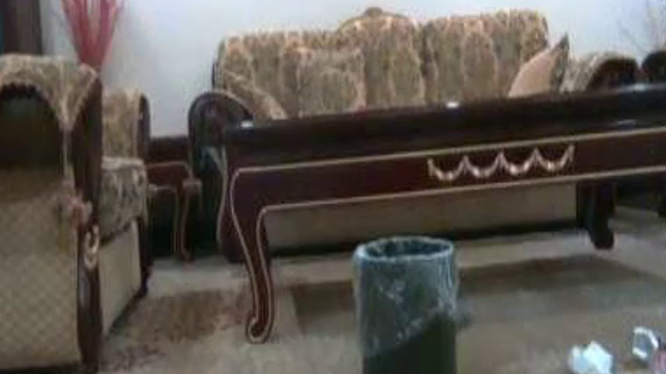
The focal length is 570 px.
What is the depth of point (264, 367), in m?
1.54
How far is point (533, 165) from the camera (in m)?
1.70
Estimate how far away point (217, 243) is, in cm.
300.4
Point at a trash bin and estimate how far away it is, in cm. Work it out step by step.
Position in the image: (406, 281)
Edge pixels: (357, 325), (456, 325)
Size in the image = 456 - 357 = 99 px
True size ~ 20.9 cm
Distance from the camera = focal length * true size / size in the image = 570 * 20.9 / 99 = 120.3 cm
